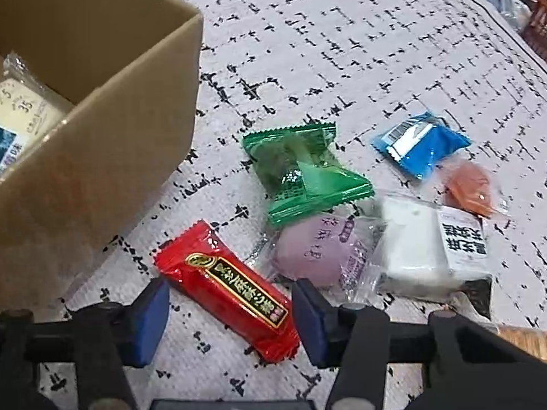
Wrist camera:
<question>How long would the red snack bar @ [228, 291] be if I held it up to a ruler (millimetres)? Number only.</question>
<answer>70</answer>
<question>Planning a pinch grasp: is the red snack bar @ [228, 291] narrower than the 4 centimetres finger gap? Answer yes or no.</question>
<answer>Yes.</answer>
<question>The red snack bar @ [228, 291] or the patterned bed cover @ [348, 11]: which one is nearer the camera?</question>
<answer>red snack bar</answer>
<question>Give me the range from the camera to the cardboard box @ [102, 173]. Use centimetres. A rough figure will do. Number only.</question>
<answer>13</answer>
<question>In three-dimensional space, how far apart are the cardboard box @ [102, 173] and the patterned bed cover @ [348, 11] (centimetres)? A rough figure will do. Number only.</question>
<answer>29</answer>
